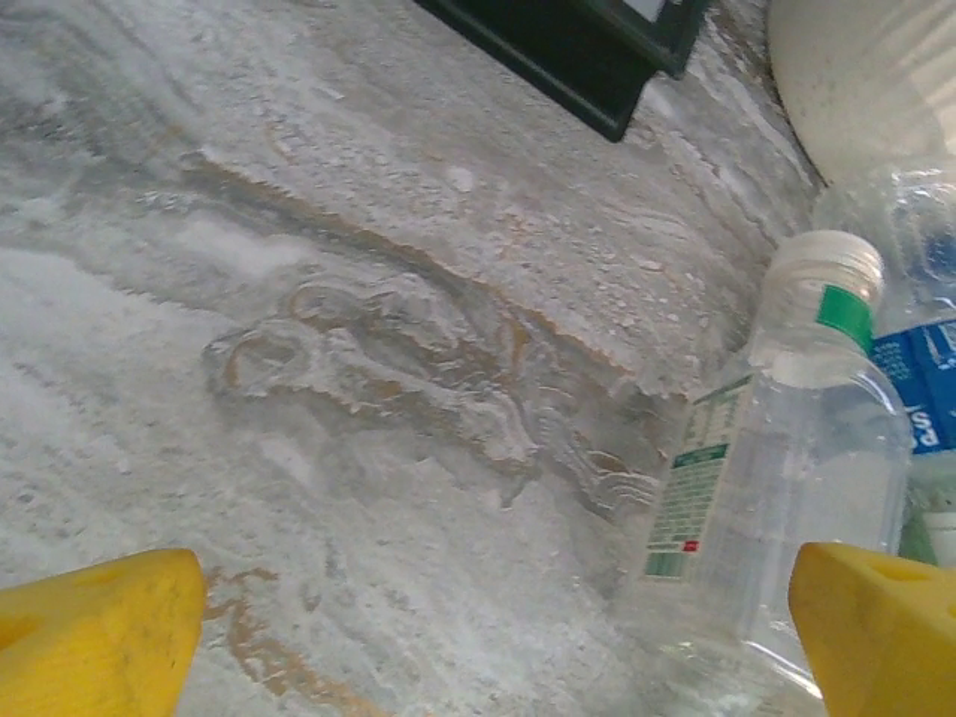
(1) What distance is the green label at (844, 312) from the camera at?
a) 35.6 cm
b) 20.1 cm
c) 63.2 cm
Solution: b
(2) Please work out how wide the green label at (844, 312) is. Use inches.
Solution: 0.8 in
